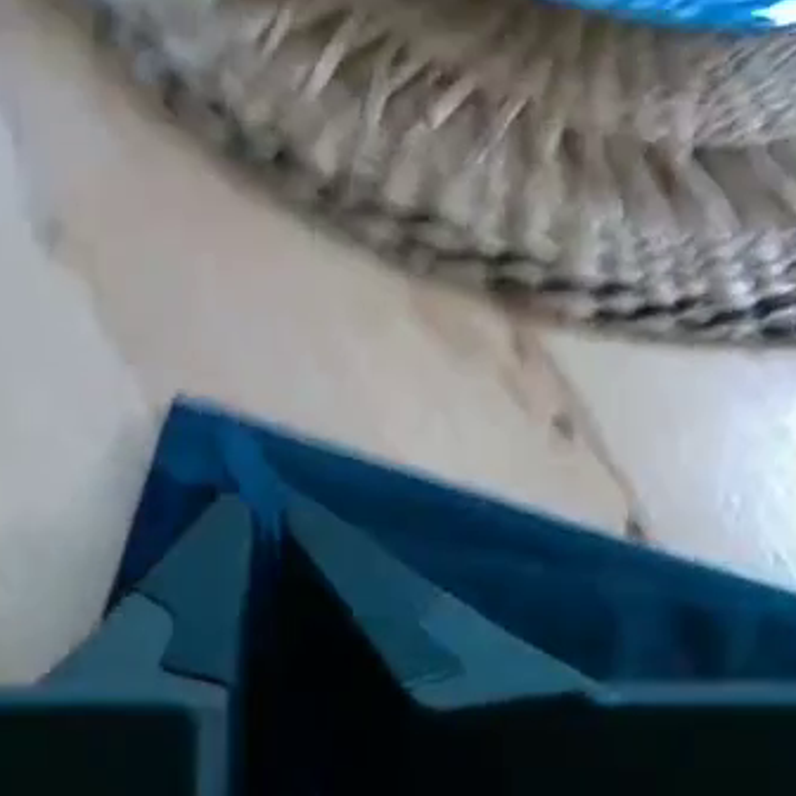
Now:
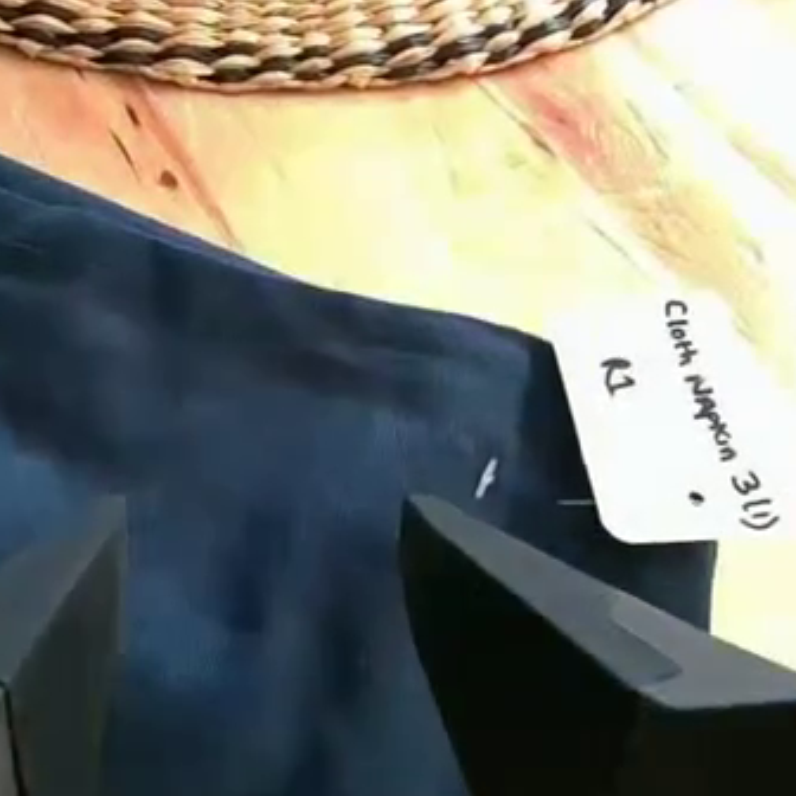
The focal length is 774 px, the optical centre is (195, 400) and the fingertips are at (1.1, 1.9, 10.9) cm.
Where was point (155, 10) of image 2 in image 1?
[547, 231]
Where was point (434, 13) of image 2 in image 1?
out of view
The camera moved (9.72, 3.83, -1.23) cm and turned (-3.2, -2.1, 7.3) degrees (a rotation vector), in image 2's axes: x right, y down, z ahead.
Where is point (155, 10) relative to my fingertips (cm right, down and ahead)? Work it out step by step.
In image 1: (547, 231)
Lens distortion: small
Corrected for the turn = (547, 231) rotated by (3.2, 2.1, -7.3) degrees = (560, 135)
Disparity in x = 560 − 155 = 405 px
Pixels from centre = 560 − 195 = 365 px
Depth = (focal length × move right − pixels from centre × move ahead) ÷ disparity = (774 × 9.72 − 365 × (-1.23)) ÷ 405 = (7523.28 − (-448.95)) ÷ 405 = 7972.23 ÷ 405 = 19.7 cm
Right of the camera = (x − centre x) × depth ÷ focal length = (155 − 195) × 19.7 ÷ 774 = -1.0 cm
Down from the camera = (y − centre y) × depth ÷ focal length = (10 − 400) × 19.7 ÷ 774 = -9.9 cm
From the fingertips = (right, down, depth) − fingertips = (-1.0, -9.9, 19.7) − (1.1, 1.9, 10.9) = (-2.1, -11.8, 8.8) cm
Would the fingertips close on that exact spot? no
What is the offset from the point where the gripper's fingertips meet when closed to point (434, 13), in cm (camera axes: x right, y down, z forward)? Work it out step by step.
In image 1: out of view, so can't triangulate
Estimated depth ≈ 20.6 cm
Right of the camera = (x − centre x) × depth ÷ focal length = (434 − 195) × 20.6 ÷ 774 = 6.4 cm
Down from the camera = (y − centre y) × depth ÷ focal length = (13 − 400) × 20.6 ÷ 774 = -10.3 cm
From the fingertips = (right, down, depth) − fingertips = (6.4, -10.3, 20.6) − (1.1, 1.9, 10.9) = (5.3, -12.2, 9.7) cm
Would the fingertips close on that exact spot? no
